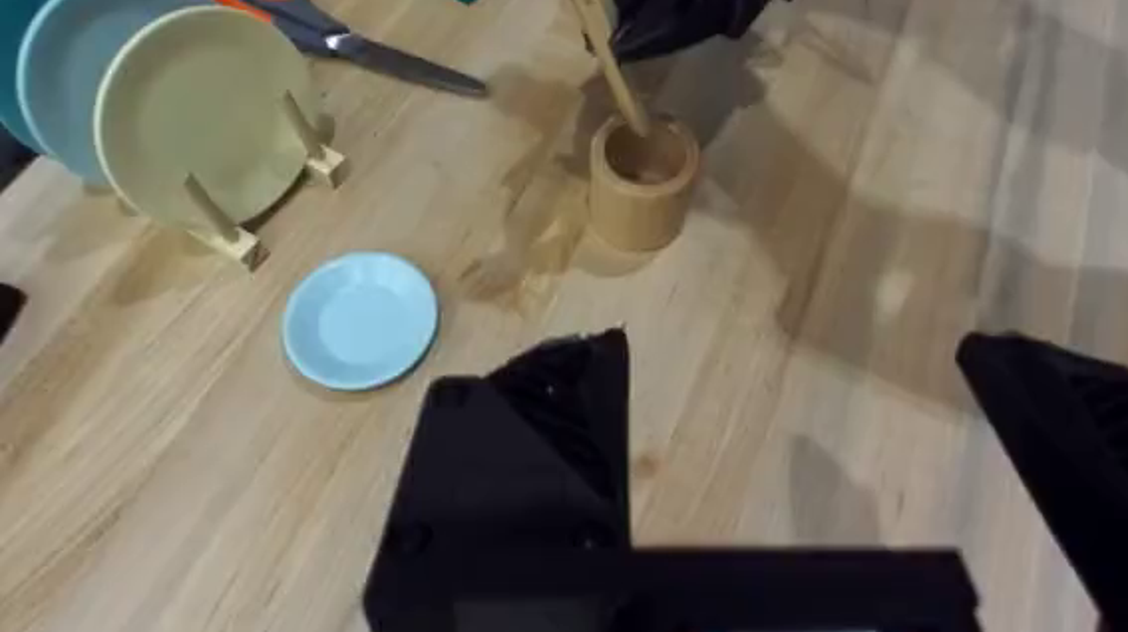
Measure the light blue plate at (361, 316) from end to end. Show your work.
Real span ~ 7.8 cm
Opposite edges: (283, 321), (436, 321)
Span in the image = 436 - 283 = 153 px
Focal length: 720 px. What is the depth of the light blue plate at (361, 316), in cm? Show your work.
Distance from the camera = focal length * real span / span in the image = 720 * 7.8 / 153 = 36.7 cm
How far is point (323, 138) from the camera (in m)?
0.443
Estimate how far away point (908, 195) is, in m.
0.453
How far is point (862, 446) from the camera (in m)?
0.380
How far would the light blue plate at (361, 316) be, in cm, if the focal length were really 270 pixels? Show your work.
Distance from the camera = focal length * real span / span in the image = 270 * 7.8 / 153 = 13.8 cm
